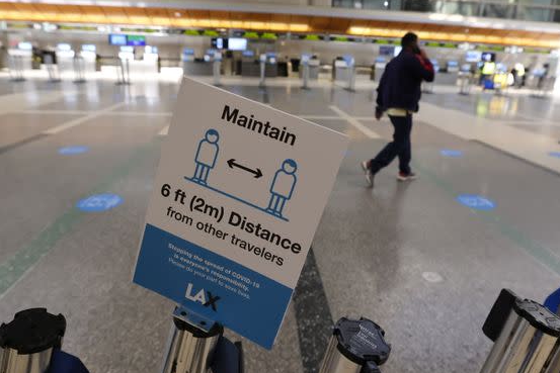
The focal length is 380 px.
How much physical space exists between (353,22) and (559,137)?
15.2m

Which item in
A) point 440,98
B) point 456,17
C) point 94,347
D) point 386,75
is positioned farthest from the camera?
point 456,17

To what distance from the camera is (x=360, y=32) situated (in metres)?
20.3

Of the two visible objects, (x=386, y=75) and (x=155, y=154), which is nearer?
(x=386, y=75)

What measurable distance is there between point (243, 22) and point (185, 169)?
20.4 m

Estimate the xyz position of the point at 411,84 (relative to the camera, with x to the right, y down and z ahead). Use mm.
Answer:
(1239, -967, 3567)

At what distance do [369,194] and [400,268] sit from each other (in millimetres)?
1313

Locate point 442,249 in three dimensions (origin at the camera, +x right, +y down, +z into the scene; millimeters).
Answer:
(1130, 434, 2700)

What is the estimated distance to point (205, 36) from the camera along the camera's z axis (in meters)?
19.0

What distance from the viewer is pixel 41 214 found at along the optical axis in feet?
9.62

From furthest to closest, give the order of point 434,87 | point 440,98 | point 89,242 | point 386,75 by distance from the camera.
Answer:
point 434,87
point 440,98
point 386,75
point 89,242

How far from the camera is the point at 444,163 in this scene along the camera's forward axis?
478cm

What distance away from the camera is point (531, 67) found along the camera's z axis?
2001cm

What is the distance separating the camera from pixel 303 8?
18560mm

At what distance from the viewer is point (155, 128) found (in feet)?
19.6

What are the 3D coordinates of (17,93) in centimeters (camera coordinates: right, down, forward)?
(-680, -242, 968)

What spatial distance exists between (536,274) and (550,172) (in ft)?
9.18

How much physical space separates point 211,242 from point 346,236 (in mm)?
2250

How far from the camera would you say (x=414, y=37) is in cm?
347

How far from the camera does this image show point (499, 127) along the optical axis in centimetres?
730

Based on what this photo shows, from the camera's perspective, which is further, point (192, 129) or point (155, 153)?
point (155, 153)

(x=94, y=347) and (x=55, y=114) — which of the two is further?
(x=55, y=114)

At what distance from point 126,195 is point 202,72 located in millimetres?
14908
